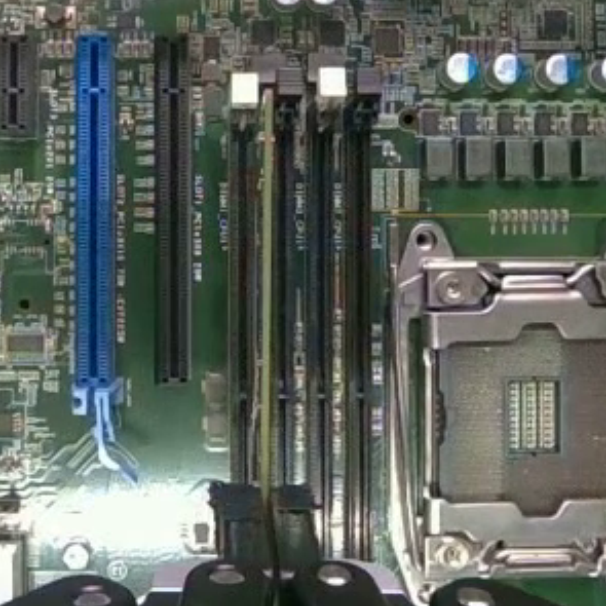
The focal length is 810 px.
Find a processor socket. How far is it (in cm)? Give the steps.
Location: (533, 409)
Endpoints: (541, 259), (541, 574)
Apparent size = 574 - 259 = 315 px
True size ≈ 8.3 cm
Distance from the camera = focal length * true size / apparent size = 810 * 8.3 / 315 = 21.3 cm
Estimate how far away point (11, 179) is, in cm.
21.6
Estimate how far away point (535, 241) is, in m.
0.218
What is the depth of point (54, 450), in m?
0.214
